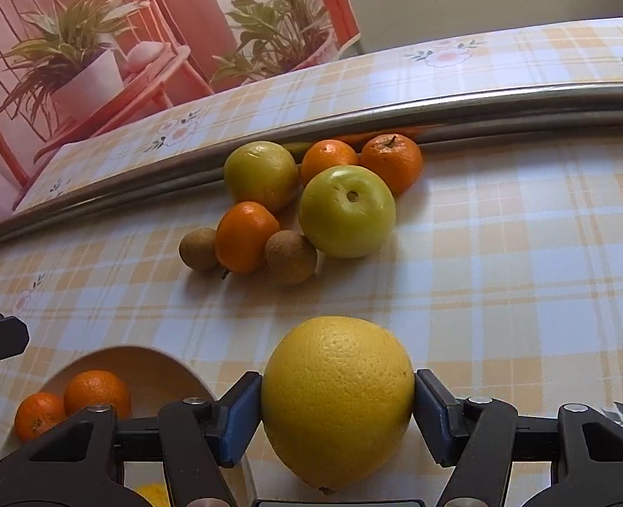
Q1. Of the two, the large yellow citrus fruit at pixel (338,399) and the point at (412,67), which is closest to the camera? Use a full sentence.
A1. Of the two, the large yellow citrus fruit at pixel (338,399) and the point at (412,67), the one nearest the camera is the large yellow citrus fruit at pixel (338,399).

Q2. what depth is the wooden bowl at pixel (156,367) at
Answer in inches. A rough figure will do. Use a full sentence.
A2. The z-distance from the camera to the wooden bowl at pixel (156,367) is 8in.

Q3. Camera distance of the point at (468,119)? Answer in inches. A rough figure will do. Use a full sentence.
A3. The range from the camera to the point at (468,119) is 9in.

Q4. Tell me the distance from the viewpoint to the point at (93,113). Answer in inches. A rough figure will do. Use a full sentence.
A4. The z-distance from the camera to the point at (93,113) is 28in.

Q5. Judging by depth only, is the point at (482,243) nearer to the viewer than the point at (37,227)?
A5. Yes

